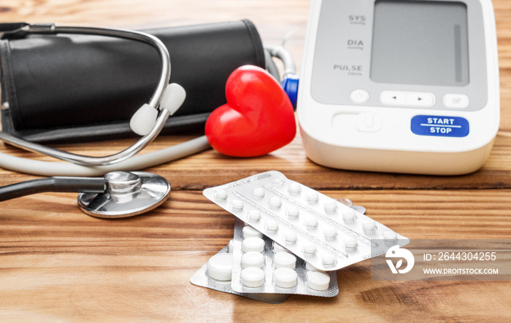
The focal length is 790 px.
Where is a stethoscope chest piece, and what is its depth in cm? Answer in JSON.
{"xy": [125, 195], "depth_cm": 38.9}
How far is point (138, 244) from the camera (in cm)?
35.8
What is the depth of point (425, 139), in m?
0.42
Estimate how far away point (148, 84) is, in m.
0.46
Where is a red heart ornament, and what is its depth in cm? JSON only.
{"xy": [251, 115], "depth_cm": 43.3}
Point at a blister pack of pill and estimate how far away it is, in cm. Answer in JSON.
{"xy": [304, 220], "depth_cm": 35.3}
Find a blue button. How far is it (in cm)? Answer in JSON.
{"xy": [440, 126], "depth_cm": 42.1}
